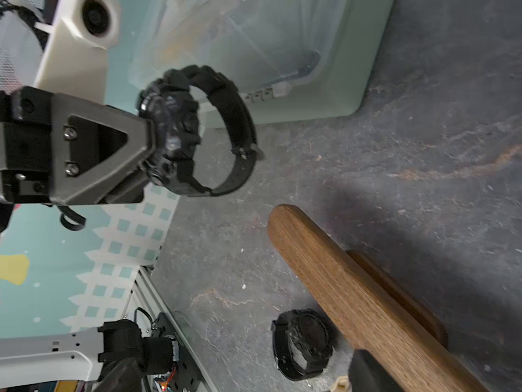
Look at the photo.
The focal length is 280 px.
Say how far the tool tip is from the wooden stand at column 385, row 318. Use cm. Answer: 16.1
